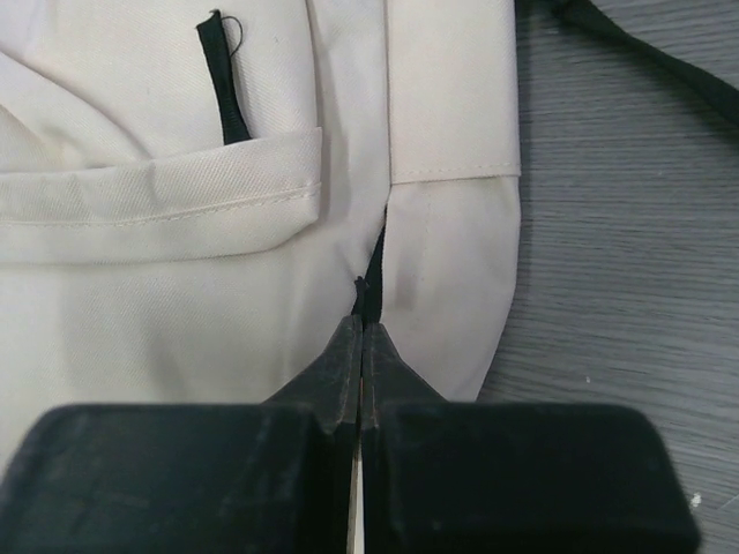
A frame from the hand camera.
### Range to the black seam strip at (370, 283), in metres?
0.177 m

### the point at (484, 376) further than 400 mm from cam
No

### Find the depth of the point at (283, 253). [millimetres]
183 mm

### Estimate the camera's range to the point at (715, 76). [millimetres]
160 mm

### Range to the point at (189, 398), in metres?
0.202 m

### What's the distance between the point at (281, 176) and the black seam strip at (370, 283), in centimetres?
5.3 cm

